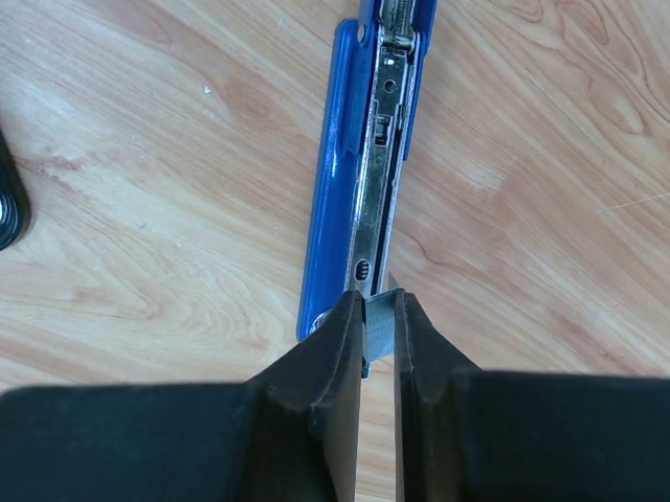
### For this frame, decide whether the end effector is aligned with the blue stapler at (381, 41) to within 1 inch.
No

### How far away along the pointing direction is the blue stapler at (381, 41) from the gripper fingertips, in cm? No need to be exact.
7 centimeters more.

